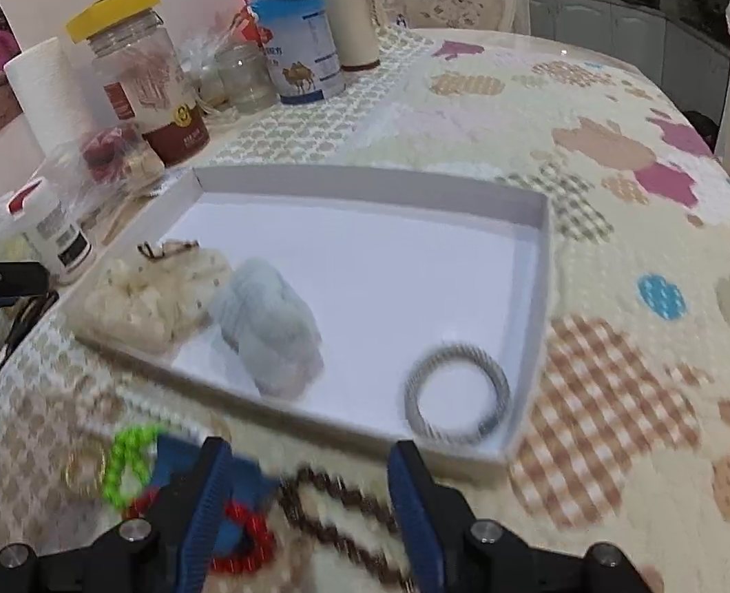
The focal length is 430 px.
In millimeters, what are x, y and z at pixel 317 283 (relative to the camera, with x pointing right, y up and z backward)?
(-32, 9, -290)

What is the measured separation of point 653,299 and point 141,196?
1.692 feet

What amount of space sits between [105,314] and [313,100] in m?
0.44

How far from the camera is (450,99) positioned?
50.2cm

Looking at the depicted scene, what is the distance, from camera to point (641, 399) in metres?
0.20

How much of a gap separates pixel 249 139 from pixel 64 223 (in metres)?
0.26

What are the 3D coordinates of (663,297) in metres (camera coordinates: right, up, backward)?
(0.215, 0.006, -0.247)

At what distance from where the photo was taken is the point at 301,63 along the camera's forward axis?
514 mm

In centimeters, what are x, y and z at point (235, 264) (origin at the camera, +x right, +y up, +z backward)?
(-10.1, 2.6, -31.9)

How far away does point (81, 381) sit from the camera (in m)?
0.26

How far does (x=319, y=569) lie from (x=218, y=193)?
1.181 feet

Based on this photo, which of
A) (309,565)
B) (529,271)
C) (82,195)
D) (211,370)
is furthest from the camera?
(82,195)

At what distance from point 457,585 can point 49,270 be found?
17.45 inches

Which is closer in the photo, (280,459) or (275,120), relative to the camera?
(280,459)

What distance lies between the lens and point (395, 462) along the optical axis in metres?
0.11

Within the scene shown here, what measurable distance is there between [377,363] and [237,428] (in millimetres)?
88

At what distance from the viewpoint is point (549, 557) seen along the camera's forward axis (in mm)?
71

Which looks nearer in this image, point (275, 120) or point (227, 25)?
point (275, 120)

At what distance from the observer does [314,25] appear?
0.48 m

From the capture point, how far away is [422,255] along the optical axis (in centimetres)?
29.6

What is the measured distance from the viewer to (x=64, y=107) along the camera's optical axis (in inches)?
15.20

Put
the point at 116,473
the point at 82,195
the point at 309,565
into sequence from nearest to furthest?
the point at 309,565 < the point at 116,473 < the point at 82,195
